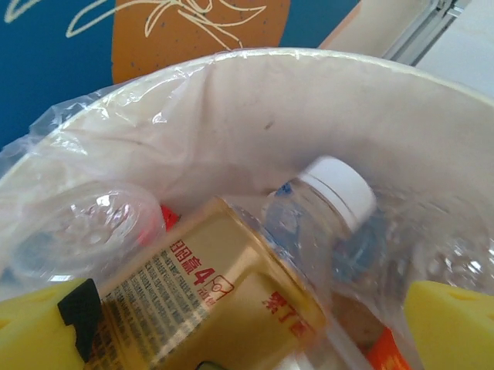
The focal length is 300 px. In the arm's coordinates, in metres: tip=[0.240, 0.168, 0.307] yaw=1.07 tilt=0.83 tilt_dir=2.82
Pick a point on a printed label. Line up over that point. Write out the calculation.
Printed label: at (224, 293)
Going straight down, the gripper lands at: (252, 297)
Error right in the picture ≈ -0.009 m
Error up in the picture ≈ 0.001 m
Picture right, in the arm's axes = (cos(yaw), sin(yaw)) = (cos(1.07), sin(1.07)) = (0.480, 0.877)
Picture up, in the arm's axes = (-sin(yaw), cos(yaw)) = (-0.877, 0.480)
Move = error right × picture right + error up × picture up = -0.009 × (0.480, 0.877) + 0.001 × (-0.877, 0.480) = (-0.005, -0.007) m
Target = tip + move = (0.240, 0.168) + (-0.005, -0.007) = (0.235, 0.161) m
Distance to move = √((-0.005)² + (-0.007)²) = 0.009 m
Lined up before moving (within 0.02 m)? 0.009 < 0.02, so yes
